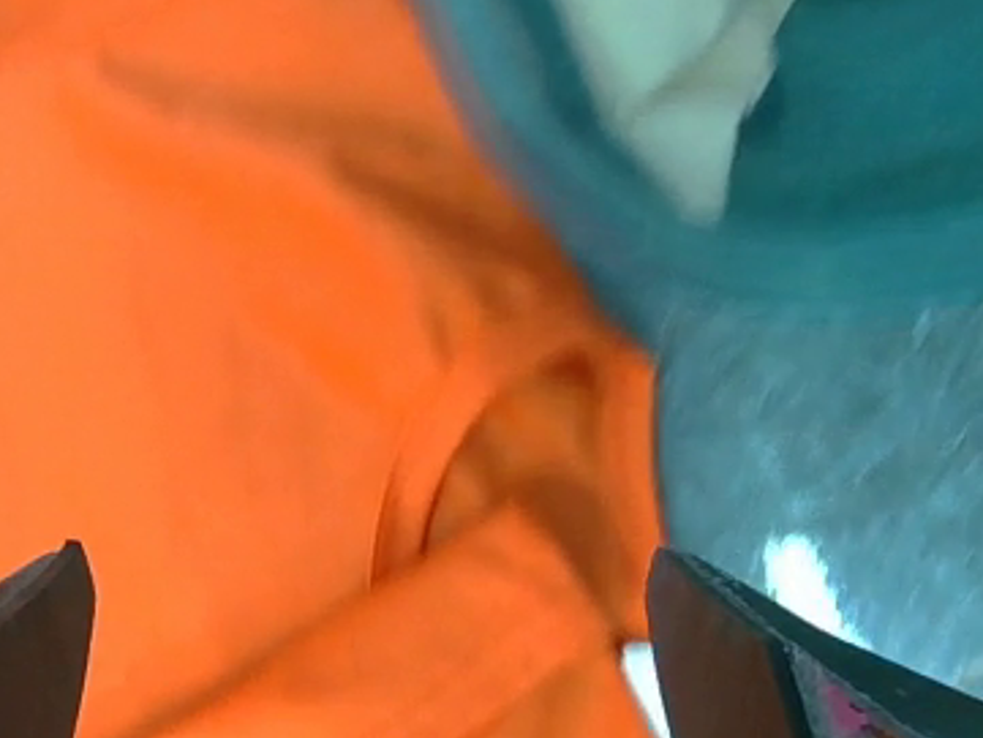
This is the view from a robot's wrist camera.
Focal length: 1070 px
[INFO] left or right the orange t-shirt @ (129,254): Left.
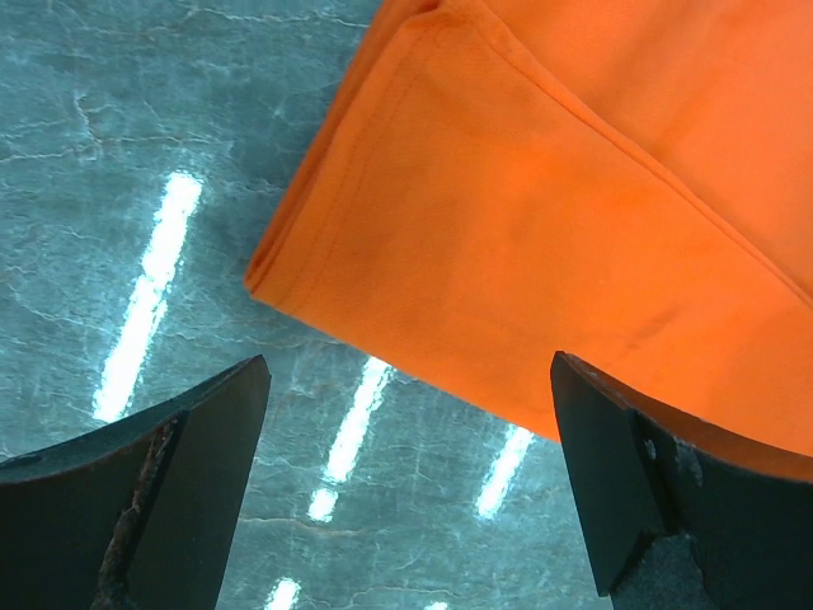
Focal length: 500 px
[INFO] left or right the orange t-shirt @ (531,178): Right.
